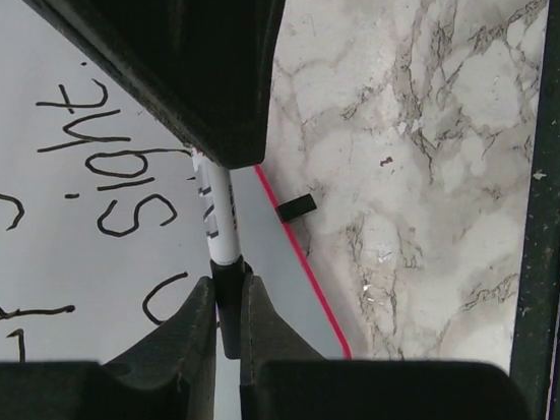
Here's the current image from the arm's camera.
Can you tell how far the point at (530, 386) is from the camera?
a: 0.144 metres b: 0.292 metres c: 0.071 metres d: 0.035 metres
b: 0.292 metres

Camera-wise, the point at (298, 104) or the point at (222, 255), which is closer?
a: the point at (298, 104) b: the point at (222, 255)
b: the point at (222, 255)

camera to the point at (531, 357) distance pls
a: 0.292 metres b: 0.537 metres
a: 0.292 metres

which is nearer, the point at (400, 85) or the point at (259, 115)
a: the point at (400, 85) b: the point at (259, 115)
b: the point at (259, 115)

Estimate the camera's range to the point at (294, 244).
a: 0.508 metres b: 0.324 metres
b: 0.324 metres

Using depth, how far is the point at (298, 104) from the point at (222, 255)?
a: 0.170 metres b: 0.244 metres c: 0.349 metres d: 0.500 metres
b: 0.244 metres

